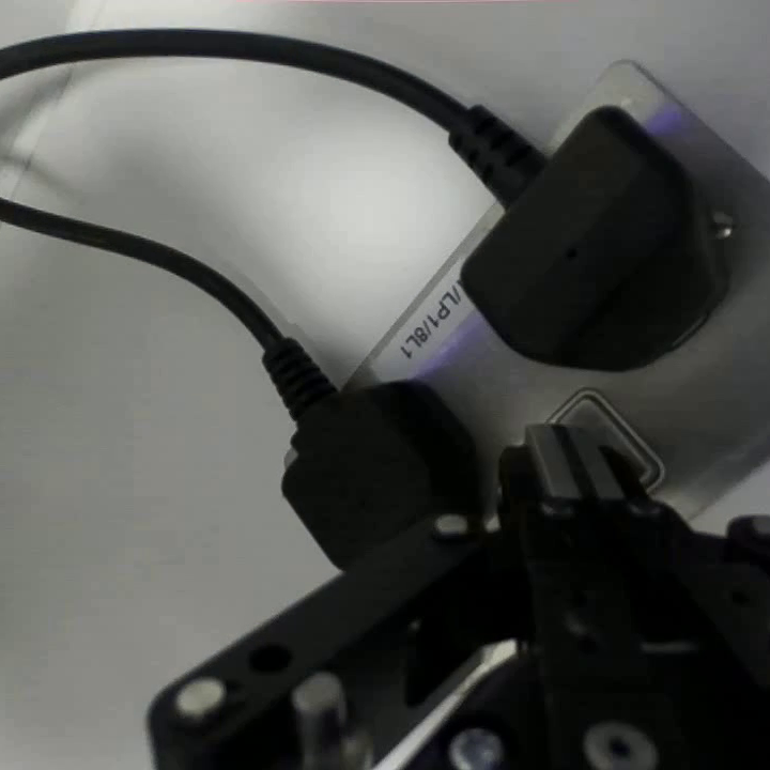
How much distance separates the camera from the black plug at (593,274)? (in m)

0.147 m

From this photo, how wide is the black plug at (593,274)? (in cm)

4.8 cm

